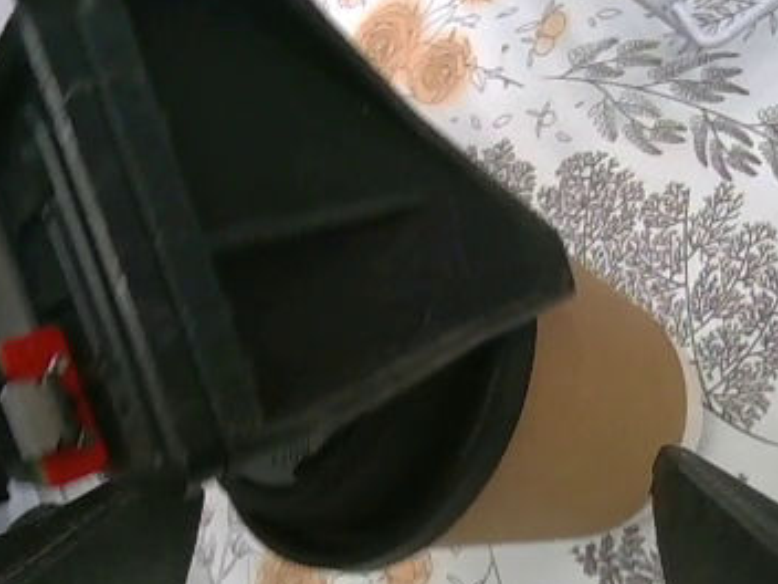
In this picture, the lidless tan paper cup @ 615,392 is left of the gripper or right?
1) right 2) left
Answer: 1) right
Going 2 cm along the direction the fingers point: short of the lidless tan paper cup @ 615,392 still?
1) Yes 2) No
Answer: 1) Yes
